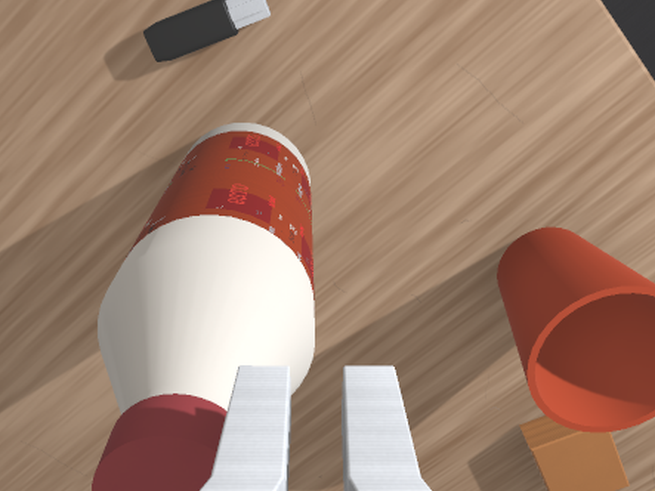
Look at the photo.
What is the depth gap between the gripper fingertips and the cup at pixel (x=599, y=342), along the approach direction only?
Approximately 13 cm.

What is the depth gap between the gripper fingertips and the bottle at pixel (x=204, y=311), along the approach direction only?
Approximately 3 cm.

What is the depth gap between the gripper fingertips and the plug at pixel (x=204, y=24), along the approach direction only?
Approximately 18 cm.

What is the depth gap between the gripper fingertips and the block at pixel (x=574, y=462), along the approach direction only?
Approximately 13 cm.

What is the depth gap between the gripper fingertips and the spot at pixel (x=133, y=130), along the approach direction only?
Approximately 18 cm.

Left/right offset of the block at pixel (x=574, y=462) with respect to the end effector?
For the block at pixel (x=574, y=462): 14 cm right.

